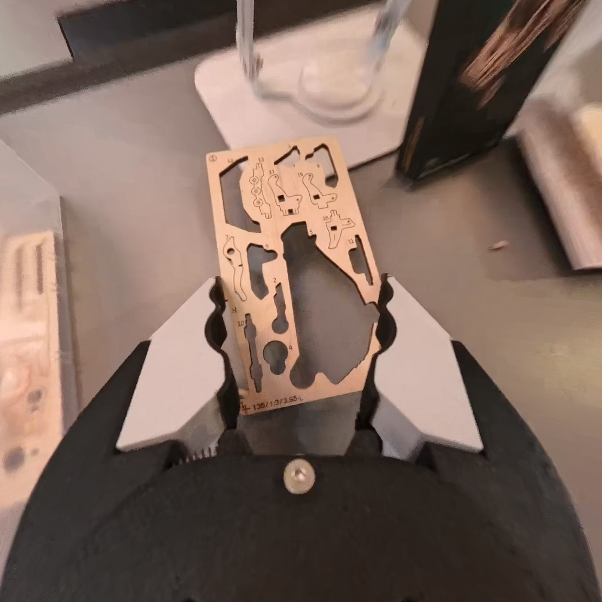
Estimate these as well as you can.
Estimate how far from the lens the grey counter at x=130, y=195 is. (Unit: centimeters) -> 20.3 centimeters.
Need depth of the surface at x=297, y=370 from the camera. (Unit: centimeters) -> 16.8 centimeters.
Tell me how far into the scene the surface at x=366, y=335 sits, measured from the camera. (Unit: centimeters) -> 17.7 centimeters.
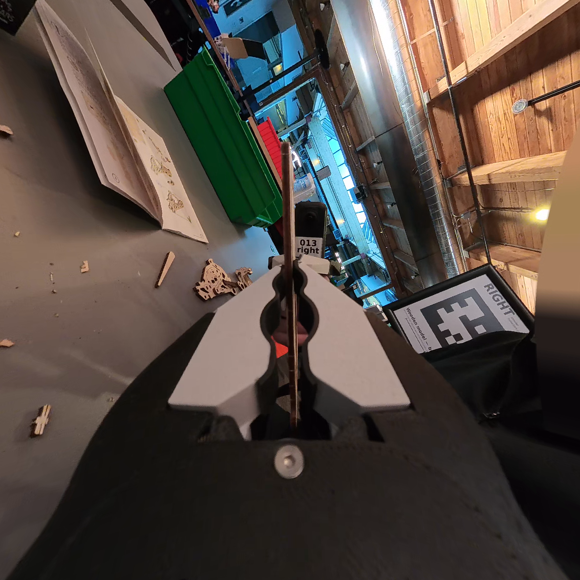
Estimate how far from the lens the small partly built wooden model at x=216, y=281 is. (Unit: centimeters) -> 30.8 centimeters.
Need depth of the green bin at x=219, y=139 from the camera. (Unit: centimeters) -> 45.5 centimeters.
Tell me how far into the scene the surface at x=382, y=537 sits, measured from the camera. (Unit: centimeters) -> 4.0 centimeters.
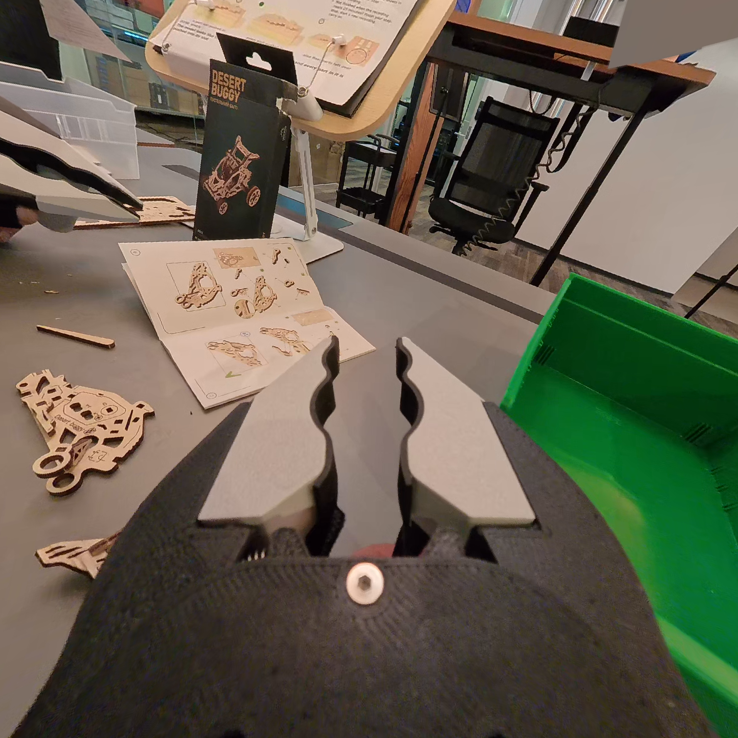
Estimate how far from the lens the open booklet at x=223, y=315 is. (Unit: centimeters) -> 28.4 centimeters.
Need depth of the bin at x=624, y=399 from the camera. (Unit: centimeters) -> 33.8 centimeters.
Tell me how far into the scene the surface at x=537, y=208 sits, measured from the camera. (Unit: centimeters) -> 370.5 centimeters.
